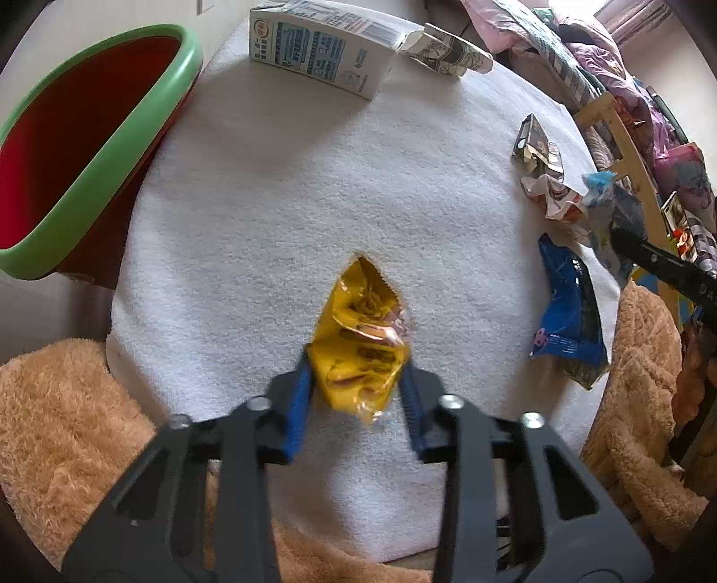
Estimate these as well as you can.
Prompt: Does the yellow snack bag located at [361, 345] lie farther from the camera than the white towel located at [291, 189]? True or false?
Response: False

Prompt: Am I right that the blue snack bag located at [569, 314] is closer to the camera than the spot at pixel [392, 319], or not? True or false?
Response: False

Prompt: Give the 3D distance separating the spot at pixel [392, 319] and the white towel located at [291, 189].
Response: ~8.9 centimeters

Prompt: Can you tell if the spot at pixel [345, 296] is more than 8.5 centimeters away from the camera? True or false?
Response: True

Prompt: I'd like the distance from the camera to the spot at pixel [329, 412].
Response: ~12.2 centimeters

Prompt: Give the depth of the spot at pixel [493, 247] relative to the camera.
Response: ~17.6 centimeters

